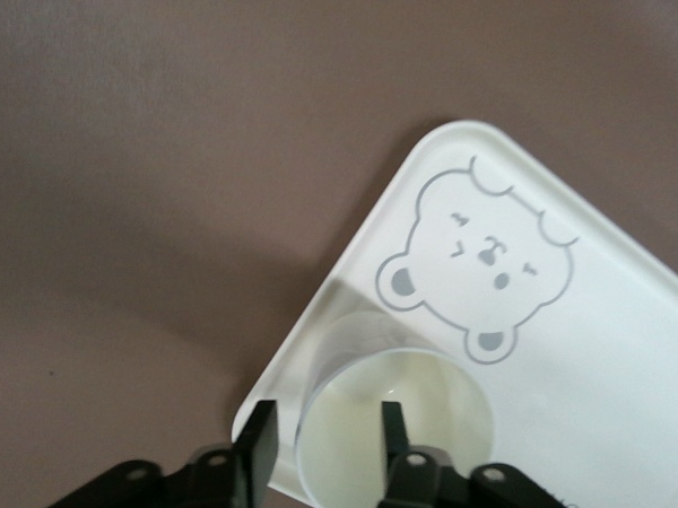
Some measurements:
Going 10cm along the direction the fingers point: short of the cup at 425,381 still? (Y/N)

N

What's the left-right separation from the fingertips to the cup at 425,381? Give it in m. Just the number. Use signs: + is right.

+0.05

